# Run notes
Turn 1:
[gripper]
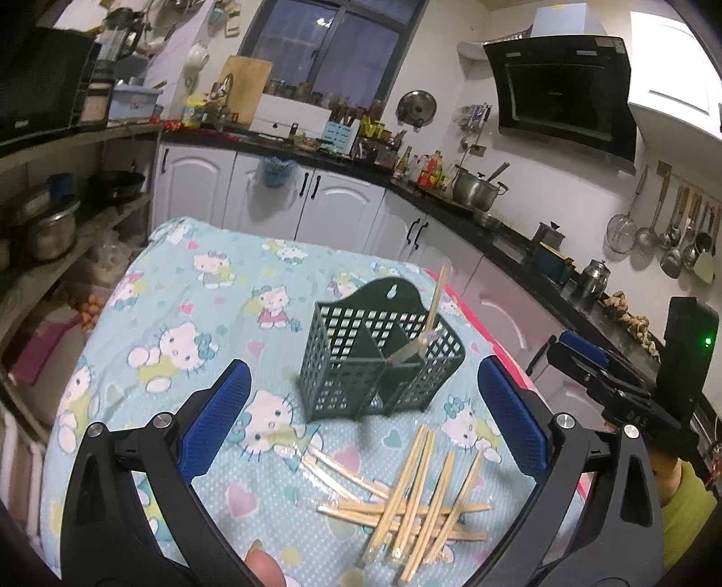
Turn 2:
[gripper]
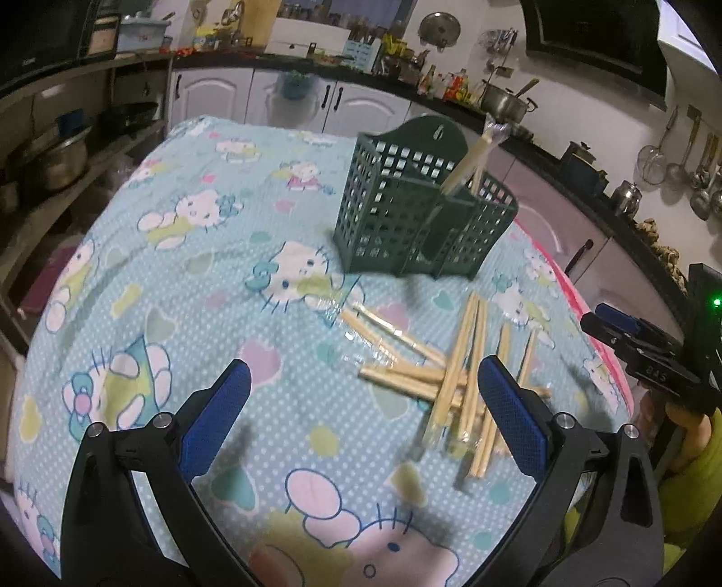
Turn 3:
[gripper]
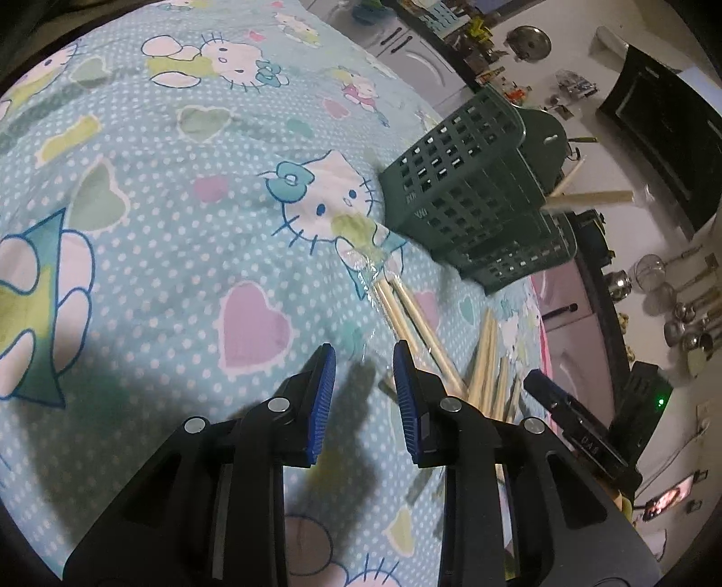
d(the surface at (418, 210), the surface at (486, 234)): 0.2 ft.
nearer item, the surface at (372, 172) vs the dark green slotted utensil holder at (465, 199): The dark green slotted utensil holder at (465, 199).
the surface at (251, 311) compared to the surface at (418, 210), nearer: The surface at (251, 311).
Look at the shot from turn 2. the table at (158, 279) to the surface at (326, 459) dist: 0.6 ft.
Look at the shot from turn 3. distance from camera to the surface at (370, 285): 0.5 ft.
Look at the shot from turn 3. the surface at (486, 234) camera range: 0.7 ft.
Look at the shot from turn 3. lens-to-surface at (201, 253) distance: 0.3 ft.
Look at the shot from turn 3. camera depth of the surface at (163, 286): 0.3 ft.
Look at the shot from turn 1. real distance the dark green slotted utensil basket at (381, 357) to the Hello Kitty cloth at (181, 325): 0.9 ft.
